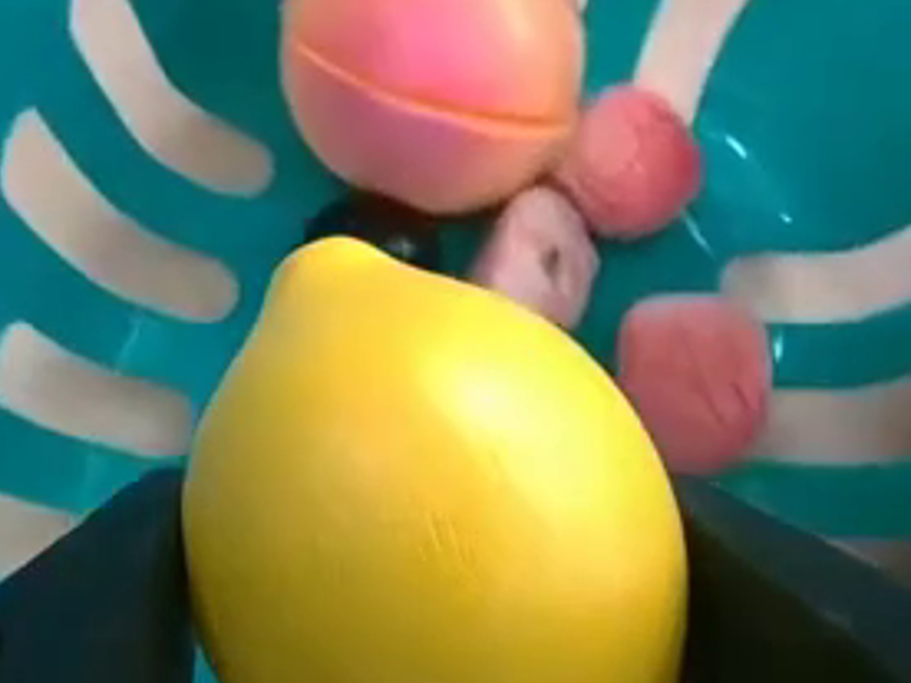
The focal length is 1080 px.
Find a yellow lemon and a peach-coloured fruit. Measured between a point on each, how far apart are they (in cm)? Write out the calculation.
Yellow lemon: pixel (434, 582), depth ~ 8.1 cm
Peach-coloured fruit: pixel (430, 44), depth ~ 16.8 cm
Offset across the image ~ 6.4 cm
Depth offset = 16.8 - 8.1 = 8.7 cm
Straight-line distance = sqrt(offset across the image**2 + depth offset**2) = sqrt(6.4**2 + 8.7**2) = 10.8 cm
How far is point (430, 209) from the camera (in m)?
0.185
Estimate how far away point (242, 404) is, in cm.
9.2
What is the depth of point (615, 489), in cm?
8.4
